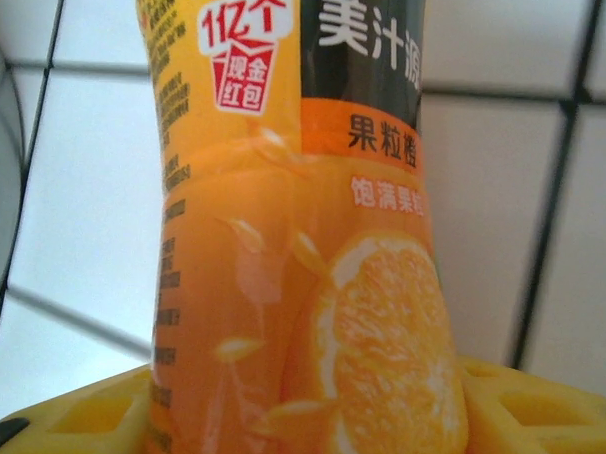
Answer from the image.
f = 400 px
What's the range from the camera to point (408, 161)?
6.7 centimeters.

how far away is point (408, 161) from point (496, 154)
4.6 centimeters.

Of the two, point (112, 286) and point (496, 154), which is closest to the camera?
Point (496, 154).

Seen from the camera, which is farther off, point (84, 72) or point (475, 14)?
Point (84, 72).

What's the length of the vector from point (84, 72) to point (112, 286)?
9.0 centimeters.

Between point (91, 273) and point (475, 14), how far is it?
15.8 centimeters.

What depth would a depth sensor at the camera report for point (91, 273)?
15.4 centimeters.

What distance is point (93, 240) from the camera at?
15.5 centimeters.

